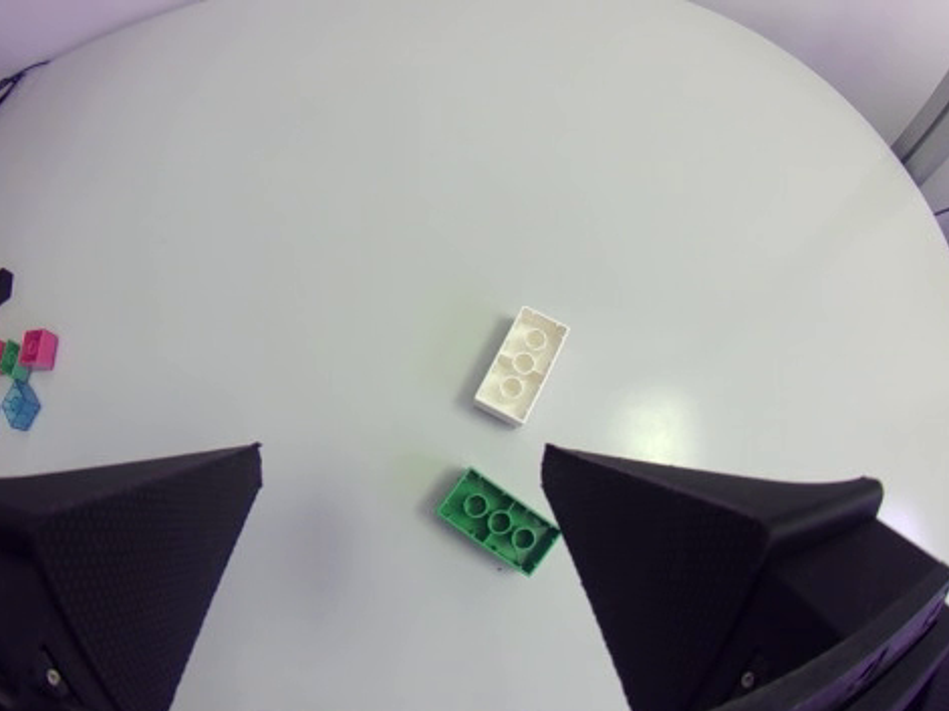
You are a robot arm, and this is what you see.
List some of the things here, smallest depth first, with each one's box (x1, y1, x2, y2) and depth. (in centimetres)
1. green toy brick: [437, 469, 560, 576]; 23.2 cm
2. white toy brick: [473, 306, 568, 425]; 25.7 cm
3. blue plastic block: [2, 381, 40, 431]; 28.6 cm
4. pink plastic block: [18, 328, 58, 371]; 30.4 cm

